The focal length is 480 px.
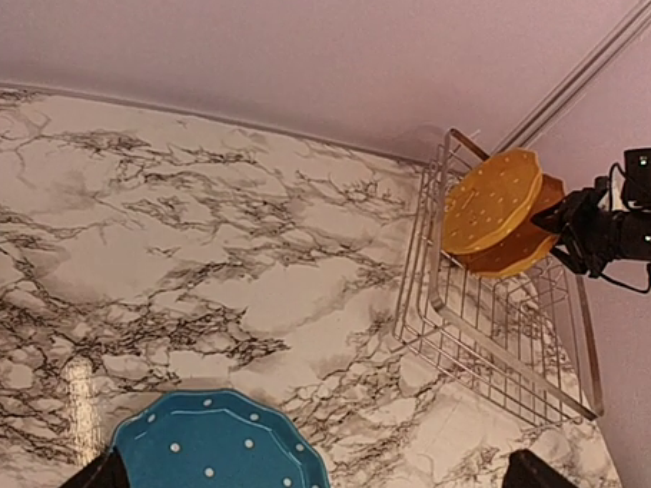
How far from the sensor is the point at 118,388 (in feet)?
1.153

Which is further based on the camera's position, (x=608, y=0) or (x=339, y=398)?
(x=608, y=0)

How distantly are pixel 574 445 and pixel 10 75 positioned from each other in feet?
3.050

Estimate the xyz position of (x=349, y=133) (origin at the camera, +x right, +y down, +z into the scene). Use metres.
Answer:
(0.039, -0.176, 0.759)

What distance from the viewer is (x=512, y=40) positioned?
68.7 cm

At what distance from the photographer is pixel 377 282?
23.70 inches

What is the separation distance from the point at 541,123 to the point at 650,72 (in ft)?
0.801

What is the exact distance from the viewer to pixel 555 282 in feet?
2.756

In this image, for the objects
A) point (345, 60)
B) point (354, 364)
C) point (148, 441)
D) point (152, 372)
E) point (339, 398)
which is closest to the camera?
point (148, 441)

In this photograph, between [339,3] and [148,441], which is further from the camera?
[339,3]

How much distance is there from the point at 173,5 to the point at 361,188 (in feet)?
1.209

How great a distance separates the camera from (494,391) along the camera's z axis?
1.978 ft

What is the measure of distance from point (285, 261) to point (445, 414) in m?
0.259

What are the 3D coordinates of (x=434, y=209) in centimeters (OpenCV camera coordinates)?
(17.5, -5.5, 76.5)

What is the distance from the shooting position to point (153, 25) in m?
0.492

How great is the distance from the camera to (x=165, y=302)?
424 mm

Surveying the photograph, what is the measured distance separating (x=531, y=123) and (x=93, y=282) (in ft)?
2.714

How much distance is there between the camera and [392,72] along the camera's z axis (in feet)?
2.227

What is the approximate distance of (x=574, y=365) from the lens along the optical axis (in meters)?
0.762

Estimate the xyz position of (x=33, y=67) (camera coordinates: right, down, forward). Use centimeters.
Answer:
(-34.4, -20.7, 47.2)

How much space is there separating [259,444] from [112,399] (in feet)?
0.415

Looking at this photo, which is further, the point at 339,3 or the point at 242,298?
the point at 339,3

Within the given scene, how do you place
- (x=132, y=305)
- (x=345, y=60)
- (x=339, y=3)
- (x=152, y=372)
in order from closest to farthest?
(x=152, y=372)
(x=132, y=305)
(x=339, y=3)
(x=345, y=60)
